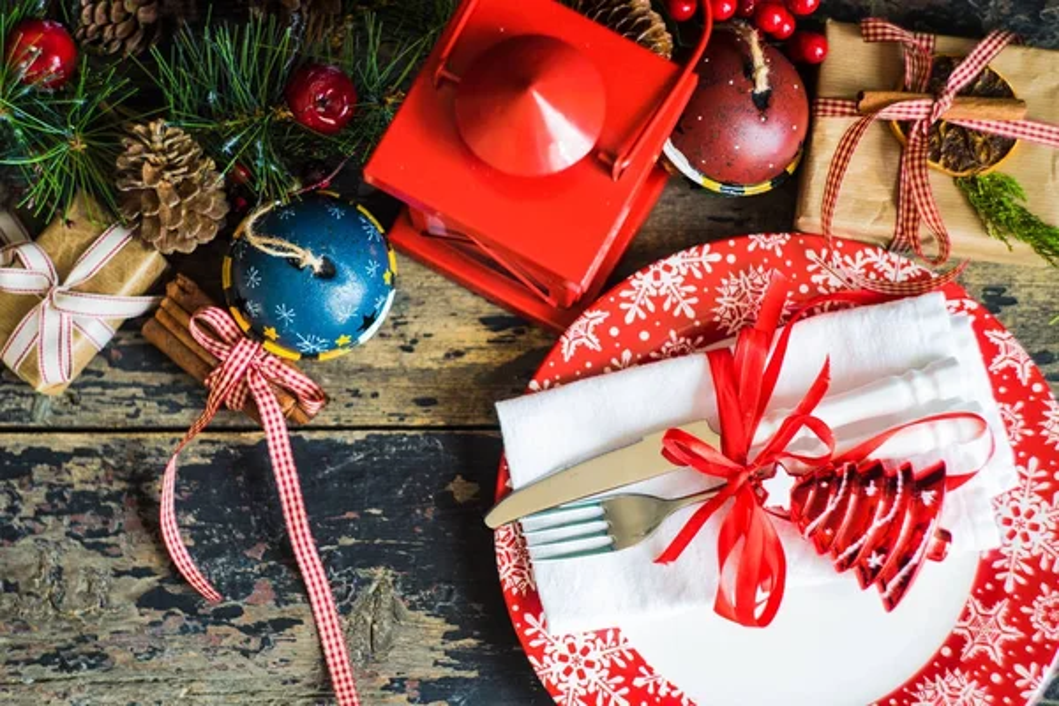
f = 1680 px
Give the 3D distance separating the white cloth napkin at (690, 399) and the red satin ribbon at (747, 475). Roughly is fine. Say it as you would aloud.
Five centimetres.
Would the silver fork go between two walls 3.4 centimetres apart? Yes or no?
Yes.
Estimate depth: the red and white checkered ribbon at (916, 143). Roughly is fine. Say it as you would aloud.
Seventy-five centimetres.
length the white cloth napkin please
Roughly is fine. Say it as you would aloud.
Twenty-two centimetres.
